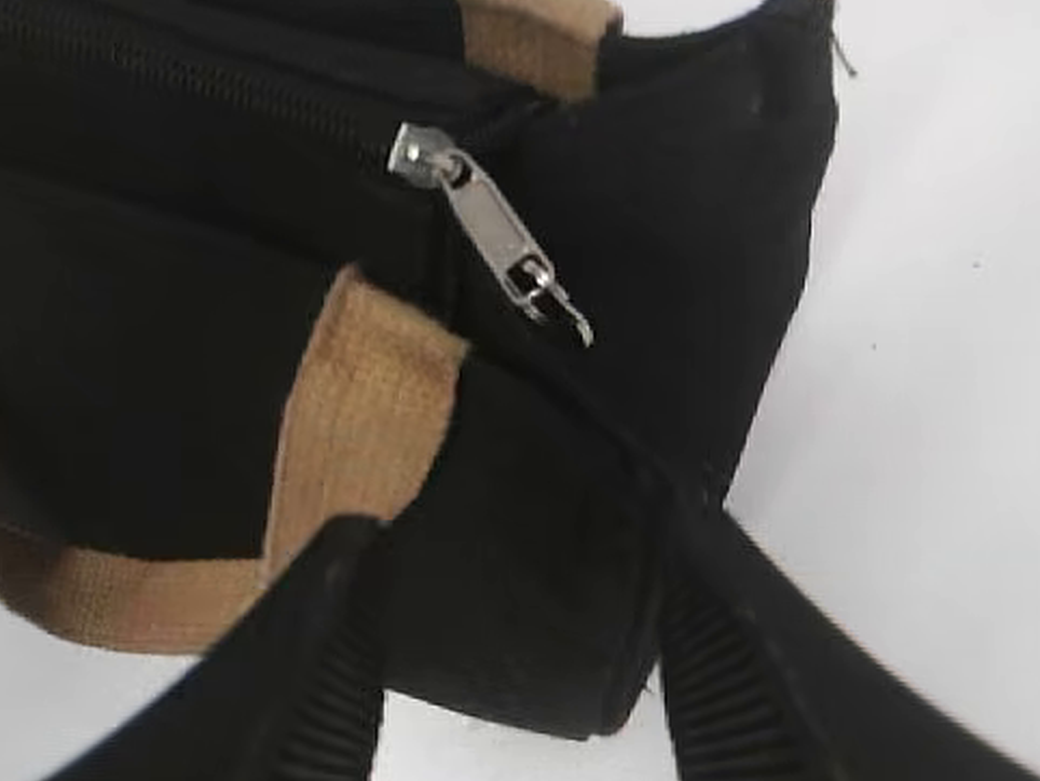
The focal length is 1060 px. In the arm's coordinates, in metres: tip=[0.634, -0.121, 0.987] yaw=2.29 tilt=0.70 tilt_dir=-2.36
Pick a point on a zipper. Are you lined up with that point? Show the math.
Zipper: pixel (428, 158)
Going straight down, the gripper lands at: (546, 646)
Error right in the image ≈ -0.014 m
Error up in the image ≈ 0.061 m
Image right, in the arm's axes = (cos(yaw), sin(yaw)) = (cos(2.29), sin(2.29)) = (-0.659, 0.752)
Image up, in the arm's axes = (-sin(yaw), cos(yaw)) = (-0.752, -0.659)
Move = error right * image right + error up * image up = -0.014 * (-0.659, 0.752) + 0.061 * (-0.752, -0.659) = (-0.037, -0.051) m
Goal = tip + move = (0.634, -0.121) + (-0.037, -0.051) = (0.597, -0.172) m
Distance to move = sqrt((-0.037)^2 + (-0.051)^2) = 0.063 m
Lined up (within 0.02 m)? 0.063 >= 0.02, so no
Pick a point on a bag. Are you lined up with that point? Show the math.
Bag: pixel (354, 309)
Going straight down, the gripper lands at: (546, 646)
Error right in the image ≈ -0.025 m
Error up in the image ≈ 0.042 m
Image right, in the arm's axes = (cos(yaw), sin(yaw)) = (cos(2.29), sin(2.29)) = (-0.659, 0.752)
Image up, in the arm's axes = (-sin(yaw), cos(yaw)) = (-0.752, -0.659)
Move = error right * image right + error up * image up = -0.025 * (-0.659, 0.752) + 0.042 * (-0.752, -0.659) = (-0.015, -0.046) m
Goal = tip + move = (0.634, -0.121) + (-0.015, -0.046) = (0.619, -0.167) m
Distance to move = sqrt((-0.015)^2 + (-0.046)^2) = 0.048 m
Lined up (within 0.02 m)? 0.048 >= 0.02, so no
